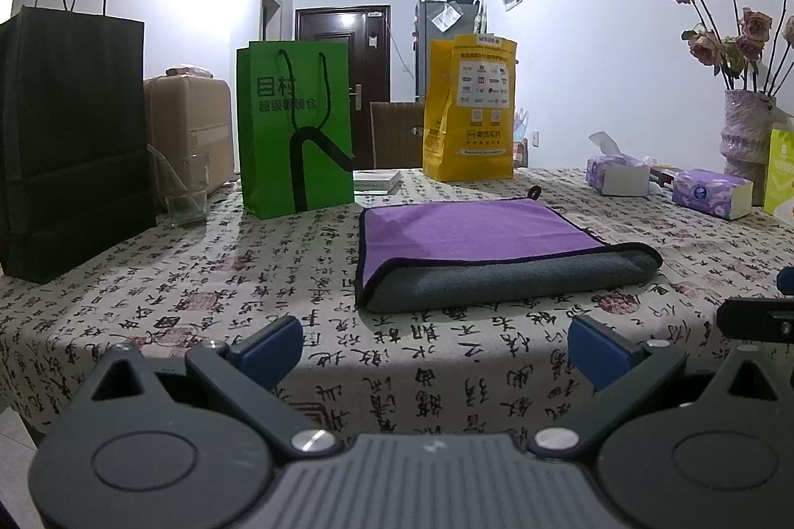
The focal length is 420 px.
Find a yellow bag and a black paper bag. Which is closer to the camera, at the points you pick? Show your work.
Yellow bag: pixel (468, 111), depth ≈ 81.8 cm
Black paper bag: pixel (96, 201), depth ≈ 41.3 cm
Compare the depths: 41.3 < 81.8
Closer: black paper bag
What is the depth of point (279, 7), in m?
3.93
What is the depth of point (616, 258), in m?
0.38
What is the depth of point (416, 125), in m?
1.56
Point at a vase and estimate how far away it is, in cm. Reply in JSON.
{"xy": [746, 111], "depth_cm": 65.3}
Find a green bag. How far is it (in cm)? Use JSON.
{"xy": [294, 133], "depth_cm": 60.1}
